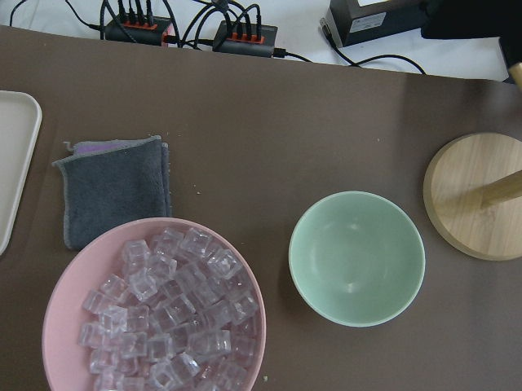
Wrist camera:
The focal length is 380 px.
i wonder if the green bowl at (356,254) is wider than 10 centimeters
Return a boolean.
True
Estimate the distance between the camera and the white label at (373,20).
55 centimeters
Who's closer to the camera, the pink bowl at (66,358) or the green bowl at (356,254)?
The pink bowl
